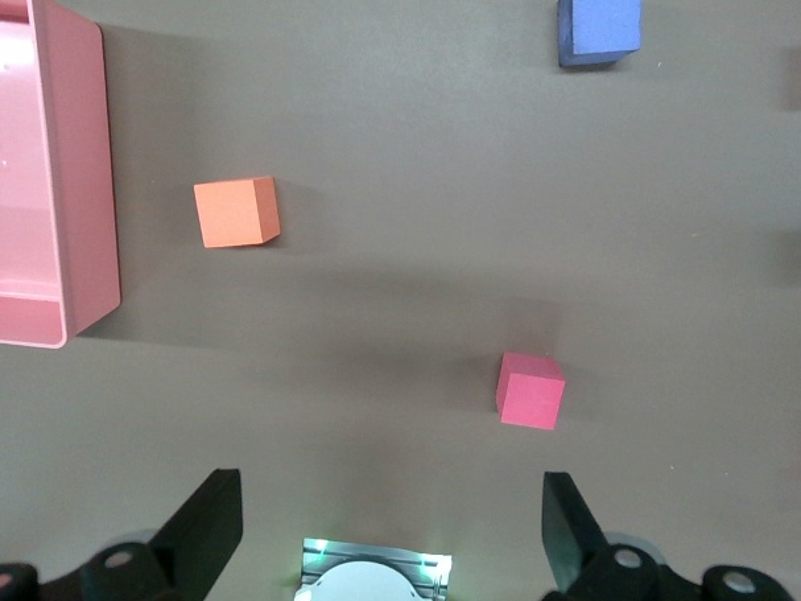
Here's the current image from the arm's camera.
* **EE-frame delta to the blue block:** right by 6.3 inches, up by 10.9 inches, forward by 11.8 inches
